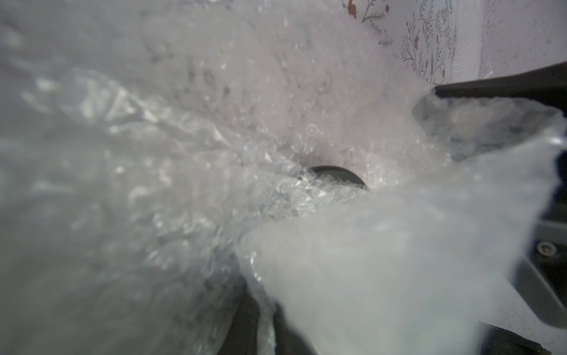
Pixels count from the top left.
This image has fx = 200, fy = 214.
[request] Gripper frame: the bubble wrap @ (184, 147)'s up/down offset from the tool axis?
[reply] Up 7 cm.
